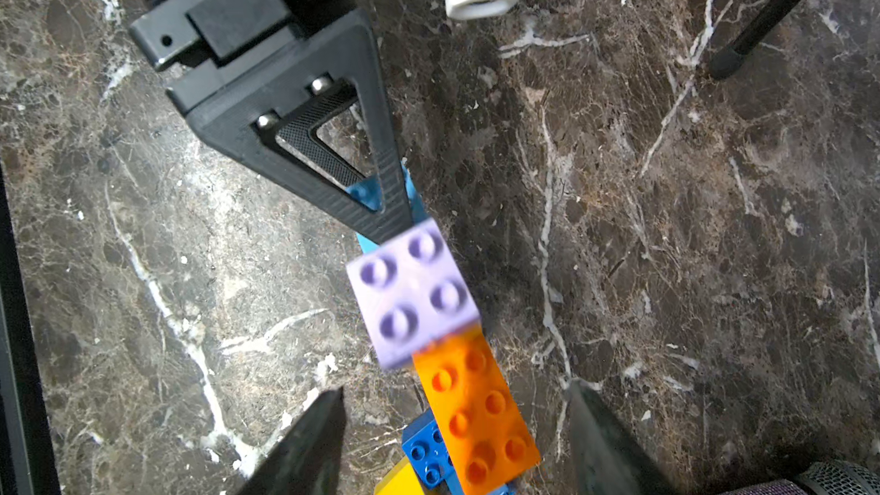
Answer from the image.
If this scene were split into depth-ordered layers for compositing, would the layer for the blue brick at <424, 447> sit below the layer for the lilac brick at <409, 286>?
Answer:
yes
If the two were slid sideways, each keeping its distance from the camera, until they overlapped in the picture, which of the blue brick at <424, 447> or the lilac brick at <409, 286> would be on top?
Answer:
the lilac brick
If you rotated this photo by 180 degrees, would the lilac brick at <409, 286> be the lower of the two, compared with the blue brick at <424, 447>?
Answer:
yes
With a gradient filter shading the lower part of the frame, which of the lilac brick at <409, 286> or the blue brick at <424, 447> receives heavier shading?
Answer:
the blue brick
